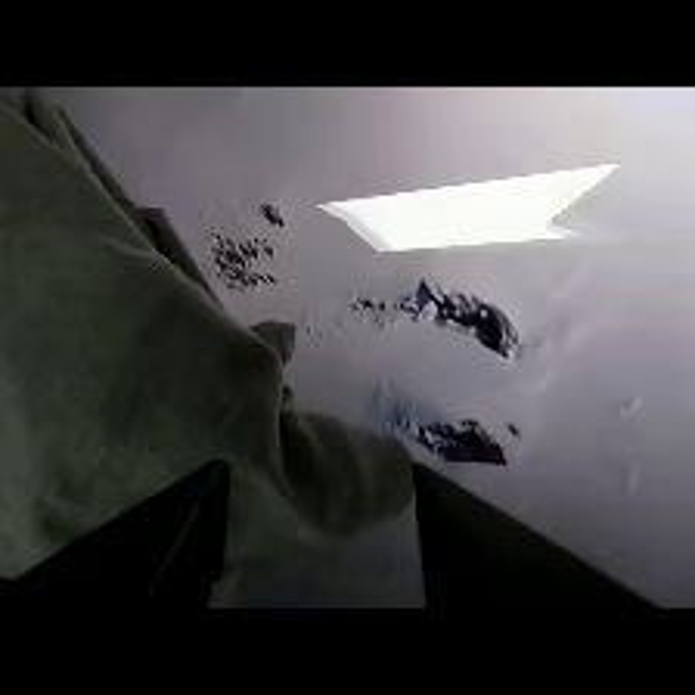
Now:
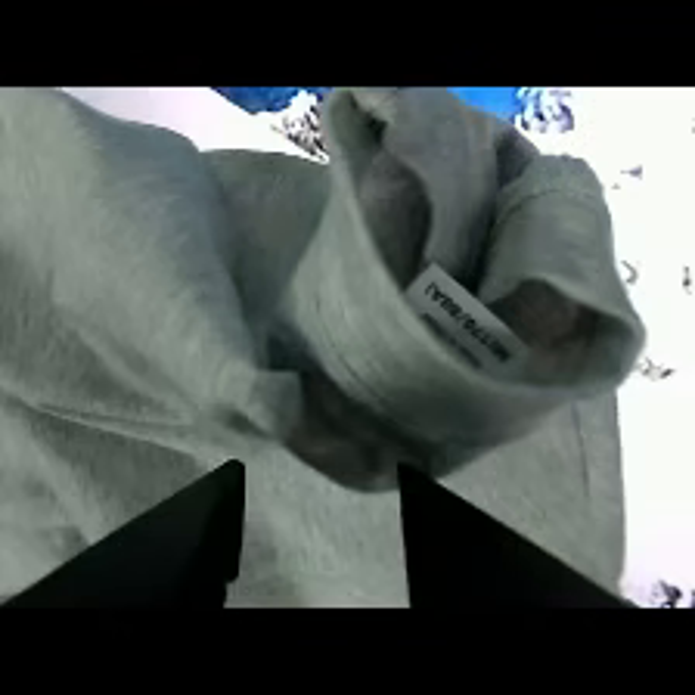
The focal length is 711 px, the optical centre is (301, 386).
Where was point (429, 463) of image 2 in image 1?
moved
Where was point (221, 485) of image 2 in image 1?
on the gripper
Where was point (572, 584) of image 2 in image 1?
on the gripper
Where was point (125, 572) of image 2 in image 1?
on the gripper
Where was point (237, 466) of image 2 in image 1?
on the gripper
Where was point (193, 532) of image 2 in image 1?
on the gripper
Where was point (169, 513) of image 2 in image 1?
on the gripper
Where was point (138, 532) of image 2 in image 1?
on the gripper
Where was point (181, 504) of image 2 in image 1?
on the gripper
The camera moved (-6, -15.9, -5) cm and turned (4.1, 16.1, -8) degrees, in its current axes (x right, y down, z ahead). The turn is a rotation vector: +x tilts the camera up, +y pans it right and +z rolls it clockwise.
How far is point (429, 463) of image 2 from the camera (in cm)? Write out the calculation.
Same point in image 1: it moved, so can't triangulate
Estimated depth ≈ 16.2 cm
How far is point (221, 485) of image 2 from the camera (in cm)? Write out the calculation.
Same point in image 1: it moves with the camera, so can't triangulate
Estimated depth ≈ 14.6 cm
